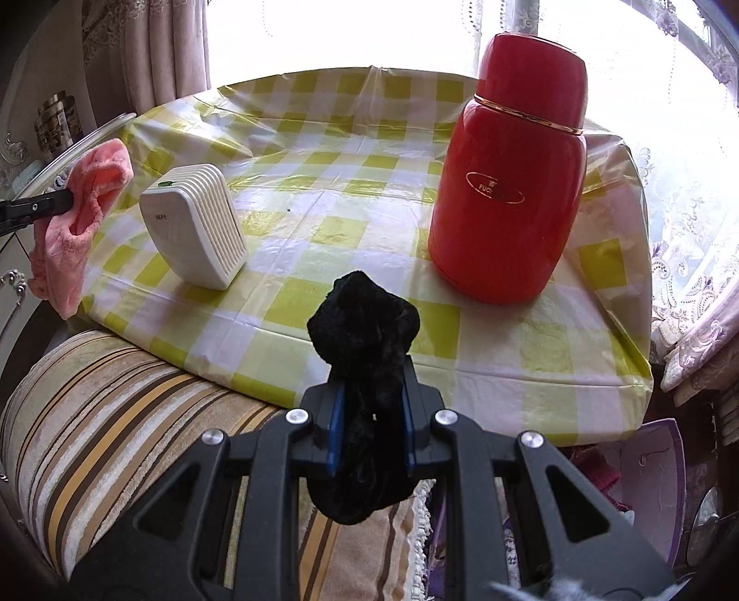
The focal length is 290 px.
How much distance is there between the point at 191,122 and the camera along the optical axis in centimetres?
44.9

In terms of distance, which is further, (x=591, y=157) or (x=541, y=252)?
(x=591, y=157)

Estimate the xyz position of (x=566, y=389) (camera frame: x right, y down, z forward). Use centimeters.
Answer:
(16.2, 8.6, 18.8)

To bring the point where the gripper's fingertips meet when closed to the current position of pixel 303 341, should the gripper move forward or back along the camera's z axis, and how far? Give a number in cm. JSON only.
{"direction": "forward", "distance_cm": 9.7}

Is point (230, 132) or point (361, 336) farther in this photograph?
point (230, 132)

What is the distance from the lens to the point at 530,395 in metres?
0.19

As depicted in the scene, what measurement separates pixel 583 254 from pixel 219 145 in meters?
0.65

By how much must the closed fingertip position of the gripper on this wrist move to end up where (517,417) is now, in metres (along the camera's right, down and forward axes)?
(0.106, 0.061, 0.049)

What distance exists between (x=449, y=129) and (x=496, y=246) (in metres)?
0.41

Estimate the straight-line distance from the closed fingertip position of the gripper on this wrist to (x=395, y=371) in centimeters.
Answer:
3.0

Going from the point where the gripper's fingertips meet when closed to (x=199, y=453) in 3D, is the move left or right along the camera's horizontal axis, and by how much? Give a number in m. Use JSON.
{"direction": "left", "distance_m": 0.047}

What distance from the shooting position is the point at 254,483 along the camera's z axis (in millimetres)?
48

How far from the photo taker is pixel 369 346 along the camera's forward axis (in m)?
0.10

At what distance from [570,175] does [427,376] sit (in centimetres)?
18.6

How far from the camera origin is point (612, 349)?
20.7 cm

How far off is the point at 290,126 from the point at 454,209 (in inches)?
19.70

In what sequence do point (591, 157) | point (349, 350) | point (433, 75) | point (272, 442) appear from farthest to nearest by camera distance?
1. point (433, 75)
2. point (591, 157)
3. point (349, 350)
4. point (272, 442)

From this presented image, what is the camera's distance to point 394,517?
0.417 feet

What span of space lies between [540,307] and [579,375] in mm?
81

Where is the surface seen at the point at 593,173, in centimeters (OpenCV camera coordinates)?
(27.3, -14.1, 25.3)

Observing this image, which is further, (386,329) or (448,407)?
(448,407)

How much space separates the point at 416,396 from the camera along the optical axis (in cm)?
8.6

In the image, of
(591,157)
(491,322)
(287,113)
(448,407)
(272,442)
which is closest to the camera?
(272,442)

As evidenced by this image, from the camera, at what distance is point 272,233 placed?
0.33m

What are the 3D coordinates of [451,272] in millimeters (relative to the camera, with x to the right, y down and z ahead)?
(71, -13, 253)

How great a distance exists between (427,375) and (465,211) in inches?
5.07

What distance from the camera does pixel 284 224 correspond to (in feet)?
1.12
